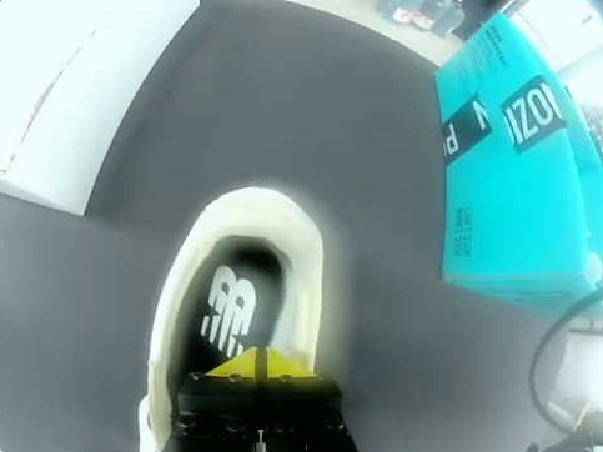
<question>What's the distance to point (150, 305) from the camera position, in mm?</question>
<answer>166 mm</answer>
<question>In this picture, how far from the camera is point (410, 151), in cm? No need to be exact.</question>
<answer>25 cm</answer>
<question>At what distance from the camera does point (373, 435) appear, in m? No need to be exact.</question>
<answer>0.19 m</answer>
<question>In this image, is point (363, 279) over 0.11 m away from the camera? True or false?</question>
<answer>True</answer>
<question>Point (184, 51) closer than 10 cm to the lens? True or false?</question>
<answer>False</answer>
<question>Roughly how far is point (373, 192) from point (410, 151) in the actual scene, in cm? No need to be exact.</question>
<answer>7 cm</answer>
